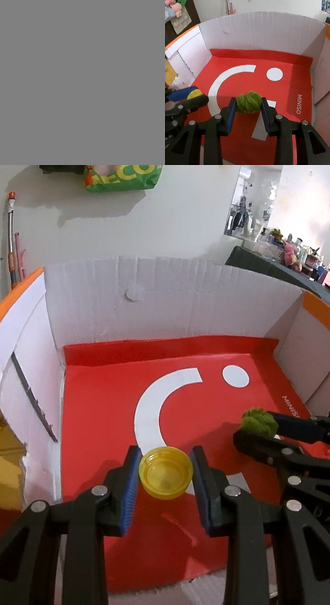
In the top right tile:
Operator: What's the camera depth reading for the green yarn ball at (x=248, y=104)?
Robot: Estimated at 107 millimetres.
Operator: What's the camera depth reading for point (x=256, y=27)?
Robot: Estimated at 141 millimetres.
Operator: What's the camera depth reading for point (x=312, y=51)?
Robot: Estimated at 125 millimetres.
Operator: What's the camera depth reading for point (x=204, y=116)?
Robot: Estimated at 135 millimetres.
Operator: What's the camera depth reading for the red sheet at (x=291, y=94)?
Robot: Estimated at 135 millimetres.
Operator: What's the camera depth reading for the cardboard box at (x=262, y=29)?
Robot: Estimated at 139 millimetres.
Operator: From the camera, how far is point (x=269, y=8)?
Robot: It's roughly 737 millimetres from the lens.
